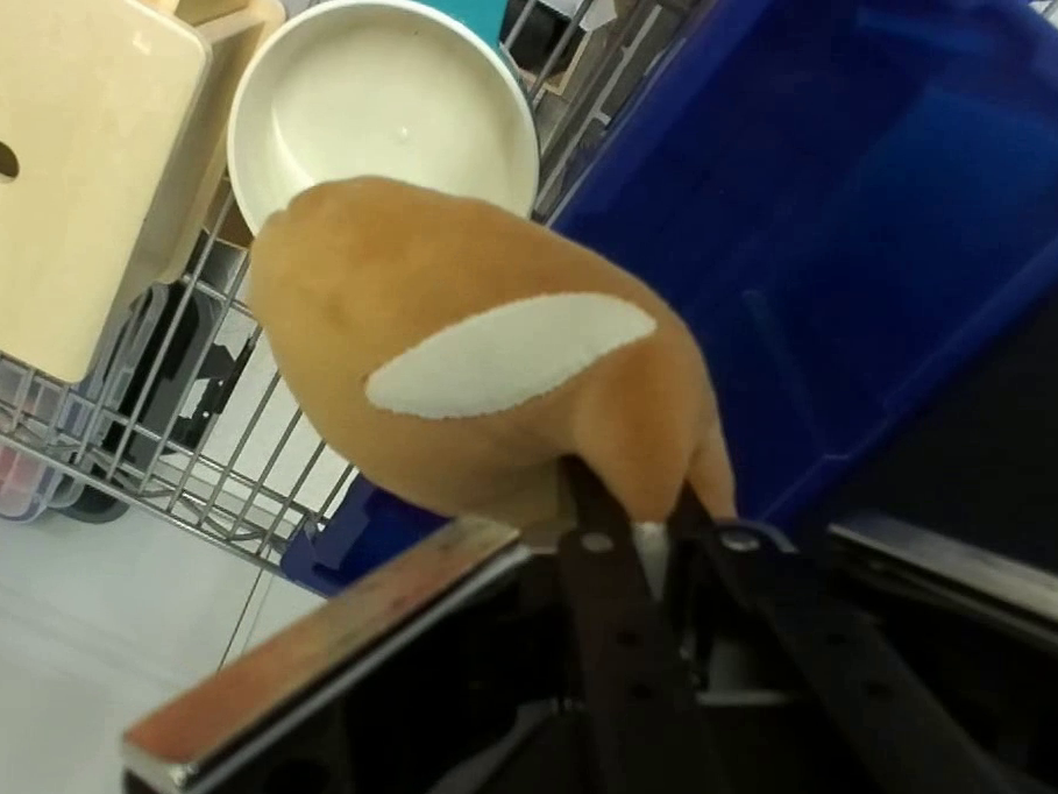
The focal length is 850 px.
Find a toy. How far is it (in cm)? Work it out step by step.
Position in the image: (431, 262)
Edges: (248, 300), (721, 426)
Size in pixels = √((721 − 248)² + (426 − 300)²) = 489 px
Physical size ≈ 9.2 cm
Depth = focal length × physical size / size in pixels = 850 × 9.2 / 489 = 16.0 cm
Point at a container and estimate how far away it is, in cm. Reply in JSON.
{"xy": [896, 268], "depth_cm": 33.6}
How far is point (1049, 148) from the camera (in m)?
0.289
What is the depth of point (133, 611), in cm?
112.9
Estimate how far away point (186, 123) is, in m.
0.295
